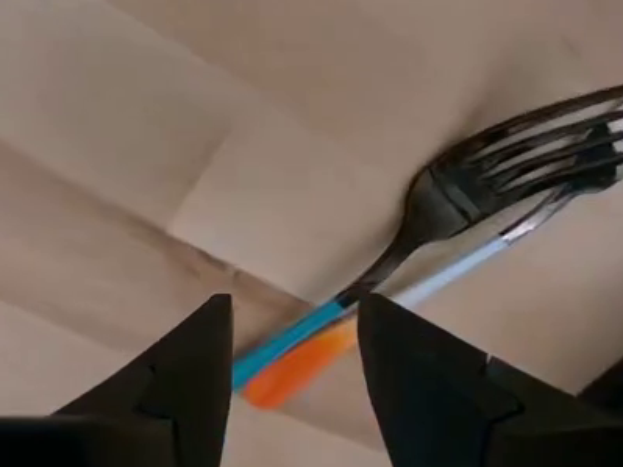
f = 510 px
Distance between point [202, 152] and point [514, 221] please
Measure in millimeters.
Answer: 90
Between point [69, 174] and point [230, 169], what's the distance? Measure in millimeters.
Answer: 41
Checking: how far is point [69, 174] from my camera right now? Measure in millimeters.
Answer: 122
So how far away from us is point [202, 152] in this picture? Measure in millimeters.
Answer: 125
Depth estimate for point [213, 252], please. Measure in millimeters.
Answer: 141
